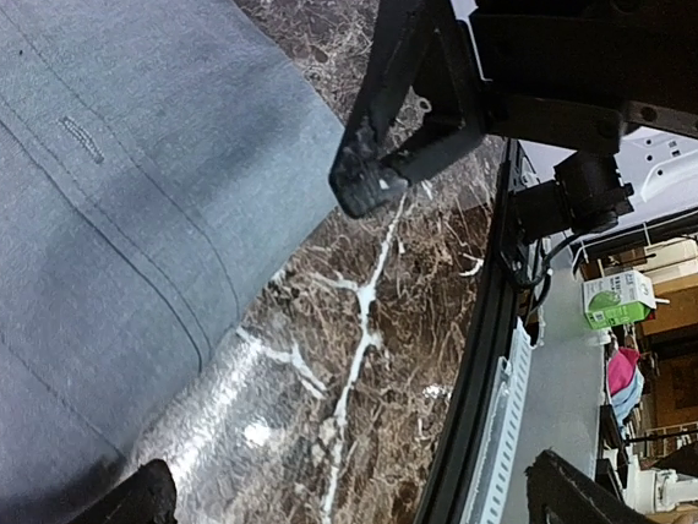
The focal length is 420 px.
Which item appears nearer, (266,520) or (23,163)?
(23,163)

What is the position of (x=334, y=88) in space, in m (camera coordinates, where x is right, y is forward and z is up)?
(-0.010, 0.286, 0.125)

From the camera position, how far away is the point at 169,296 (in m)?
0.110

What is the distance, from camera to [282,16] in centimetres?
26.3

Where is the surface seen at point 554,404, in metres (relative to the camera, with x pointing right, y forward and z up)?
(0.257, 0.462, -0.178)

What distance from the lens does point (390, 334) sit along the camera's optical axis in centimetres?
26.0

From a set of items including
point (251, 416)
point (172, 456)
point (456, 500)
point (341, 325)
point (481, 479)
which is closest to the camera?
point (172, 456)

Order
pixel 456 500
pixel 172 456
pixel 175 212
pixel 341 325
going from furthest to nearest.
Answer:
pixel 456 500 > pixel 341 325 > pixel 172 456 > pixel 175 212

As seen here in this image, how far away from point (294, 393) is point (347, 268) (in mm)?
82

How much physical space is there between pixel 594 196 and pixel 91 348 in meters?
0.446

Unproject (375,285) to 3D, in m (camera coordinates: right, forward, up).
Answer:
(0.016, 0.260, -0.015)

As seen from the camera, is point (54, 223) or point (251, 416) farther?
point (251, 416)

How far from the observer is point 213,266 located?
12.8cm

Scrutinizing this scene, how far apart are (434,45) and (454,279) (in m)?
0.245

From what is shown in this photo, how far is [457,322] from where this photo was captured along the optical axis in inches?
12.82

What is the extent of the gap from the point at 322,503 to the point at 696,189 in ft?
2.387

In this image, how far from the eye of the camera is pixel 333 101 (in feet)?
0.918

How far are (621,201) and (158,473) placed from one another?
17.38 inches

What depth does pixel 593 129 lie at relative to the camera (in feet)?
0.387

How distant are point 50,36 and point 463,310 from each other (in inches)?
12.92

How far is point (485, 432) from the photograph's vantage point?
0.318 meters

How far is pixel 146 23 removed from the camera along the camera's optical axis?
137mm
